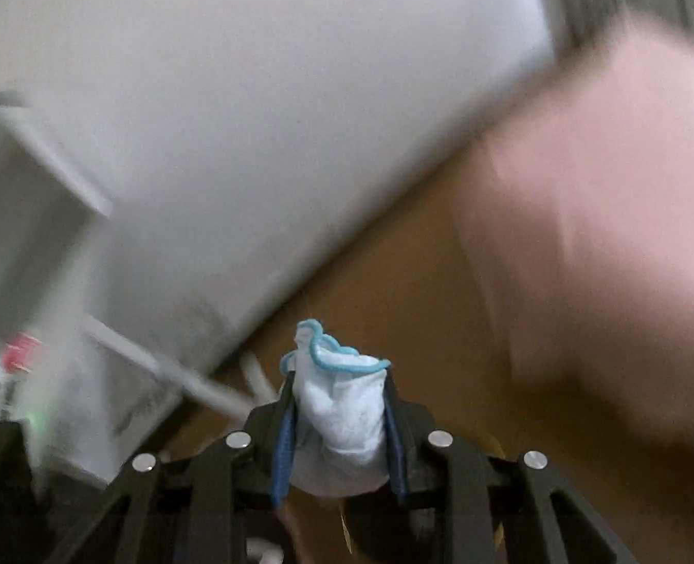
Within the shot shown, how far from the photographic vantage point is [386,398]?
0.10 metres

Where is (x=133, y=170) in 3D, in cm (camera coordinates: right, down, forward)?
(-48.2, -26.4, 57.1)

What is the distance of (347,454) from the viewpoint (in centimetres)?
8.6

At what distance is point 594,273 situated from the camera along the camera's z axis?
0.26 m

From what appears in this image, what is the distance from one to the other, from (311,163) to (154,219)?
0.46 meters

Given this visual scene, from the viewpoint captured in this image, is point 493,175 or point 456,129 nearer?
point 493,175

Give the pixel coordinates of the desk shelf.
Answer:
(4, 224)

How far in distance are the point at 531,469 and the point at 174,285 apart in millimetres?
888

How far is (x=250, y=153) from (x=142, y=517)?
32.16 inches

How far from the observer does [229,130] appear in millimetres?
673

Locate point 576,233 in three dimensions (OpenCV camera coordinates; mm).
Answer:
(252, -58, 278)

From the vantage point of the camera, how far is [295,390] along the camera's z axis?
0.10 m

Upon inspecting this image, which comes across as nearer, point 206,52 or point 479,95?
point 206,52

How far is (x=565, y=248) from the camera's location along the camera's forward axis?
28.6 cm

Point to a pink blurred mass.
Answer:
[620,199]

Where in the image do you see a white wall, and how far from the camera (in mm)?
[234,122], 670 mm

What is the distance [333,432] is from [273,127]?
811 mm

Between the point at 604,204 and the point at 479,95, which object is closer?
the point at 604,204

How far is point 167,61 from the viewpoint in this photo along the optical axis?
0.49 m

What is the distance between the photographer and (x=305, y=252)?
0.99 meters
